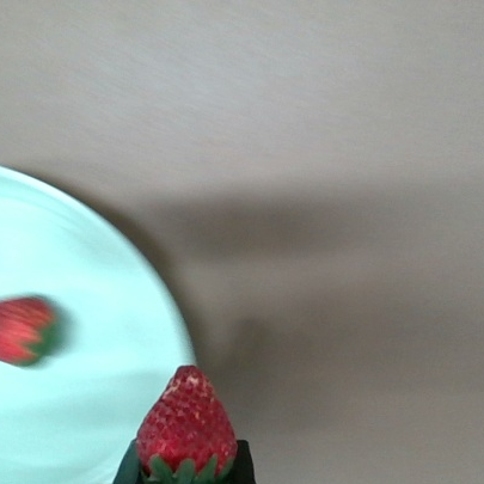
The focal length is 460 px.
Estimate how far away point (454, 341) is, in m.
0.222
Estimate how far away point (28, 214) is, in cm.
20.7
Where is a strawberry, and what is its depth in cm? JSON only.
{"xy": [185, 445], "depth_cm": 12.8}
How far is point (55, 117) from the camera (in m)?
0.199
